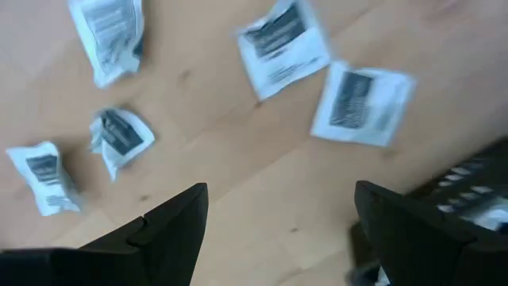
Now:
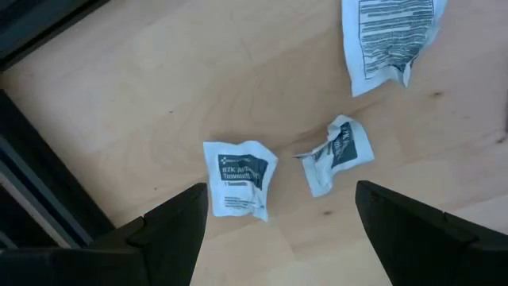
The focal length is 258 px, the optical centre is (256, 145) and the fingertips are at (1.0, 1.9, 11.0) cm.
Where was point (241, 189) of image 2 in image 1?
[56, 187]
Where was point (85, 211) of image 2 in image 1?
out of view
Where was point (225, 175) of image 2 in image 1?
[39, 176]
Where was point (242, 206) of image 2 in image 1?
[58, 202]
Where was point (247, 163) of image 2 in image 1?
[51, 162]
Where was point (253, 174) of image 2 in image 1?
[56, 172]
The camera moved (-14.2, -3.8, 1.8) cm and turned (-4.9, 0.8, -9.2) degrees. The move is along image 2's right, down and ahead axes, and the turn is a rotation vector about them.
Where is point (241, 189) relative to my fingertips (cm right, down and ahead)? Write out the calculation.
In image 1: (56, 187)
Lens distortion: small
With the camera's turn undone = (56, 187) rotated by (4.9, -0.8, 9.2) degrees = (49, 132)
Parallax in x = 49 − 241 = -192 px
Pixels from centre = 49 − 256 = -207 px
Depth = (focal length × move right − pixels from centre × move ahead) / parallax = (258 × (-14.2) − (-207) × 1.8) / (-192) = (-3663.6 − (-372.6)) / (-192) = -3291 / (-192) = 17.1 cm
Right of the camera = (x − centre x) × depth / focal length = (241 − 256) × 17.1 / 258 = -1.0 cm
Down from the camera = (y − centre y) × depth / focal length = (189 − 145) × 17.1 / 258 = 2.9 cm
Offset = (right, down, depth) − fingertips = (-1.0, 2.9, 17.1) − (1.0, 1.9, 11.0) = (-2.0, 1.0, 6.1) cm
If I closed now, would that point be between the fingertips? no
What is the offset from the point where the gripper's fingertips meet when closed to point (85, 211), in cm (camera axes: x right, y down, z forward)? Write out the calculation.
In image 1: out of view, so can't triangulate
Depth by eye ≈ 17.5 cm
Right of the camera = (x − centre x) × depth / focal length = (85 − 256) × 17.5 / 258 = -11.6 cm
Down from the camera = (y − centre y) × depth / focal length = (211 − 145) × 17.5 / 258 = 4.5 cm
Offset = (right, down, depth) − fingertips = (-11.6, 4.5, 17.5) − (1.0, 1.9, 11.0) = (-12.6, 2.6, 6.5) cm
If I closed now, would that point be between the fingertips? no
